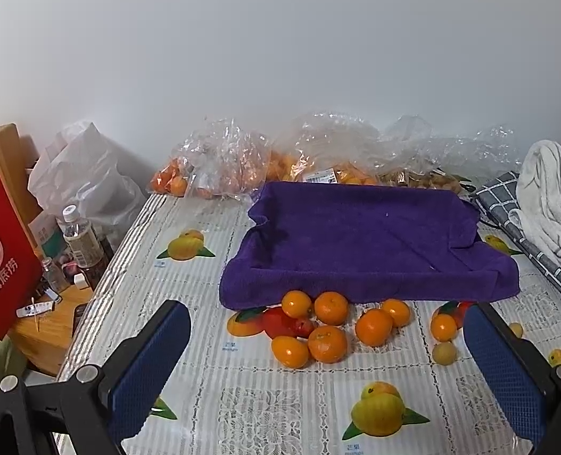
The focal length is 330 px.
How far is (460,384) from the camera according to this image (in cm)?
28.3

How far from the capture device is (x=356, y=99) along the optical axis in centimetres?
57.6

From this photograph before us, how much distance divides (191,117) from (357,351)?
53.7 cm

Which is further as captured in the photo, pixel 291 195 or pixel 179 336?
pixel 291 195

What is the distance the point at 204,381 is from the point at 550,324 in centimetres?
43.9

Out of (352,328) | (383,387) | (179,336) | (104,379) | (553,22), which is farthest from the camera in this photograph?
(553,22)

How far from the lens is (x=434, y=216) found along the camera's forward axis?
0.51 m

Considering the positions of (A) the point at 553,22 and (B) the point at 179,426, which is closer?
(B) the point at 179,426

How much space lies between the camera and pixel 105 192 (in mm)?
590

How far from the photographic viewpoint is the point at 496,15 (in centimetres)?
42.9

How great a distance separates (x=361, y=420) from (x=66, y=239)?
54.3 centimetres

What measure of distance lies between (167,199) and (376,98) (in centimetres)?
43.4

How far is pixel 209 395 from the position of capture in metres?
0.30

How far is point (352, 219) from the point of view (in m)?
0.51

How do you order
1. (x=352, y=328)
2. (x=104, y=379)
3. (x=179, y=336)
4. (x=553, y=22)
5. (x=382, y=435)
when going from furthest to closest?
(x=553, y=22), (x=352, y=328), (x=382, y=435), (x=179, y=336), (x=104, y=379)

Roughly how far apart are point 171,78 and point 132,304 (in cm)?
43.9

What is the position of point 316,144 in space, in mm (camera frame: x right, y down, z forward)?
(64, -149, 574)

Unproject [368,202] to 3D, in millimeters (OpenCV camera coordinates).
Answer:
(146, -42, 531)

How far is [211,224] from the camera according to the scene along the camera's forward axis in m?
0.52

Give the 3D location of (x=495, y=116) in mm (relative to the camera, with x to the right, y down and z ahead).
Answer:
(448, -236, 554)

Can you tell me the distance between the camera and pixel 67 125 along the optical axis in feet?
2.15

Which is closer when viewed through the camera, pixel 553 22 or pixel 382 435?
pixel 382 435

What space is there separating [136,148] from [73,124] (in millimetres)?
193
